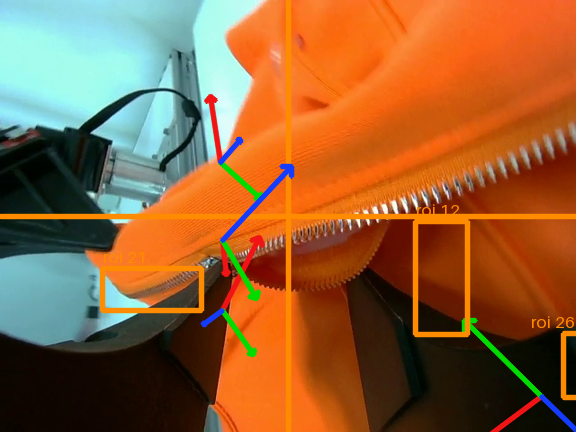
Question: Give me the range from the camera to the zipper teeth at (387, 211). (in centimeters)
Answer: 10.3 cm

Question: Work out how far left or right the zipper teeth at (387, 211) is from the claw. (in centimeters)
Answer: 3.0 cm to the right

